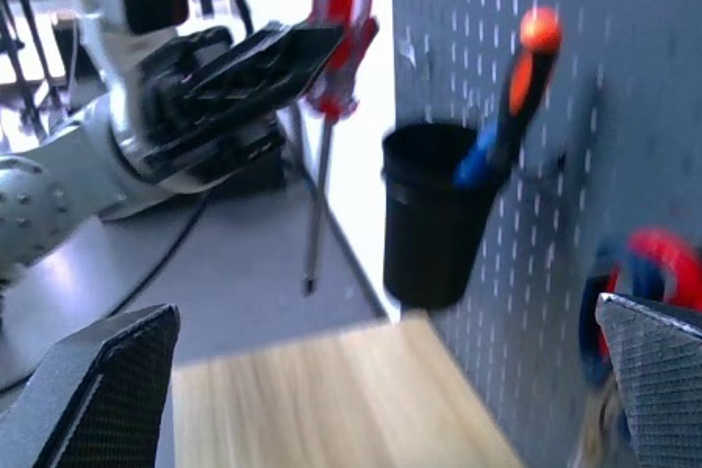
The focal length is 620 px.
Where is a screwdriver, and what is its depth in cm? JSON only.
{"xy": [490, 162], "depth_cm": 35.5}
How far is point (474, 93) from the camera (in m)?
0.475
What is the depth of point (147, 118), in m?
0.304
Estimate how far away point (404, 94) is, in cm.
63.4
